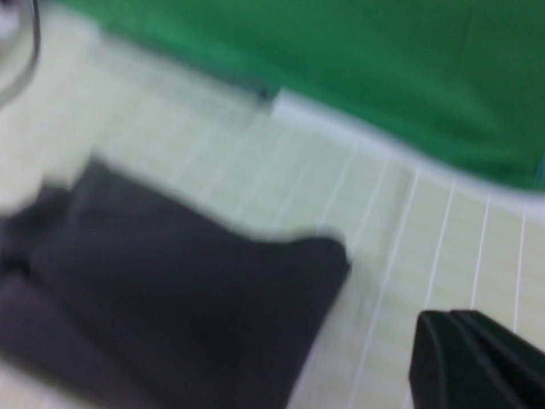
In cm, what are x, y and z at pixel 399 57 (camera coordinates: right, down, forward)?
(17.0, -19.7, 69.8)

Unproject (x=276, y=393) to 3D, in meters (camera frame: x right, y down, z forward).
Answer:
(0.003, 0.170, 0.462)

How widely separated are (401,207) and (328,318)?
189mm

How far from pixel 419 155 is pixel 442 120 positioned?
68 millimetres

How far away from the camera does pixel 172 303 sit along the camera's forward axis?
0.493 m

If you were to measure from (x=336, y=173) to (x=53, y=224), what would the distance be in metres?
0.338

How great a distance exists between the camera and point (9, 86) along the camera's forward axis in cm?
67.6

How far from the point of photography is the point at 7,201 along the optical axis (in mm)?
563

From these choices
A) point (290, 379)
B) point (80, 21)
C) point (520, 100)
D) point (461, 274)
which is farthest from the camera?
point (80, 21)

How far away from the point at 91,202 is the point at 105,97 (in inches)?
7.69

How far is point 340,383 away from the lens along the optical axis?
18.90 inches

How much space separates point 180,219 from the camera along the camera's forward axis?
54.4 cm

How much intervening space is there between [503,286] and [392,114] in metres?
0.293

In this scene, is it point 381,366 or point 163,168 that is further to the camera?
point 163,168

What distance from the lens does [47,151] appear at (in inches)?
24.26

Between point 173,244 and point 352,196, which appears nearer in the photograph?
point 173,244

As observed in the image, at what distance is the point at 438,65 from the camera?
0.682m

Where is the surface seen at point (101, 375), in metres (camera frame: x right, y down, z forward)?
(-0.151, 0.151, 0.453)

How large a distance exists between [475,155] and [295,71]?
284 millimetres

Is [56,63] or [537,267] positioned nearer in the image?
[537,267]

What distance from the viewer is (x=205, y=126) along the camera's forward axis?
0.679 m

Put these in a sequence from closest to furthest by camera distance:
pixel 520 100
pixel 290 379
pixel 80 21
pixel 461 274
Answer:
1. pixel 290 379
2. pixel 461 274
3. pixel 520 100
4. pixel 80 21

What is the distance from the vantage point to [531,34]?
0.612 metres
